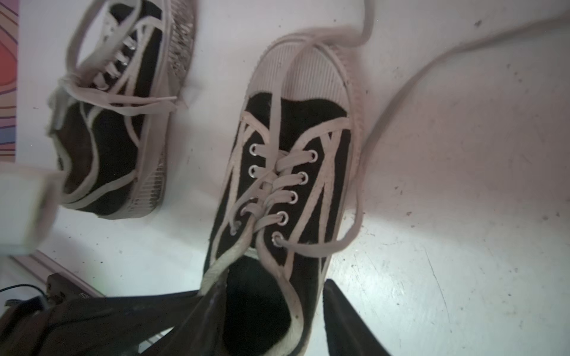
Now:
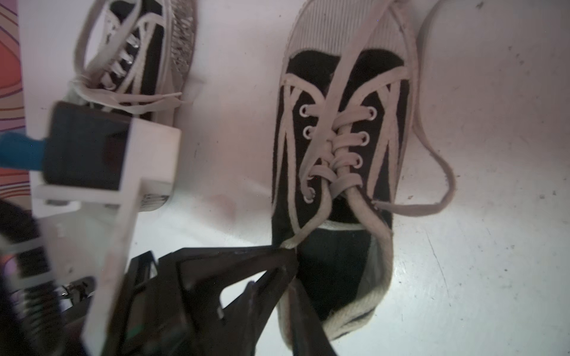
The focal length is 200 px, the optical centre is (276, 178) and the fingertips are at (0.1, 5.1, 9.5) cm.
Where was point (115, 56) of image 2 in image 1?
[110, 57]
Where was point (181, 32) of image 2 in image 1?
[180, 37]
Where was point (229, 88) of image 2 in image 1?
[226, 95]
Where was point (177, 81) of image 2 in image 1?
[173, 85]
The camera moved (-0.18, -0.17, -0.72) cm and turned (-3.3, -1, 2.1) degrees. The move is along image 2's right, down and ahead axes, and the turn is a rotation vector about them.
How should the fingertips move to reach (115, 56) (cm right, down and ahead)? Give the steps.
In image 1: (110, 57)
Lens distortion: small, but non-square pixels can throw off triangulation
Estimated depth ≈ 18.1 cm
Right of the camera ≈ -14.6 cm
Down from the camera ≈ -10.3 cm
Offset = (right, down, depth) − fingertips = (-14.6, -10.3, 18.1) − (0.1, 5.1, 9.5) = (-14.7, -15.4, 8.6) cm
Would closing now pinch that exact spot? no
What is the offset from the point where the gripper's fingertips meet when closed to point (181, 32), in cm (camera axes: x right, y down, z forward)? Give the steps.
In image 1: (180, 37)
Lens distortion: small
With the camera's turn undone = (180, 37) rotated by (3.3, 1, -2.1) degrees = (175, 24)
Parallax in y = 24 − 32 = -8 px, too small to triangulate
Estimated depth ≈ 19.8 cm
Right of the camera ≈ -9.4 cm
Down from the camera ≈ -13.5 cm
Offset = (right, down, depth) − fingertips = (-9.4, -13.5, 19.8) − (0.1, 5.1, 9.5) = (-9.5, -18.6, 10.3) cm
Would closing now pinch that exact spot? no
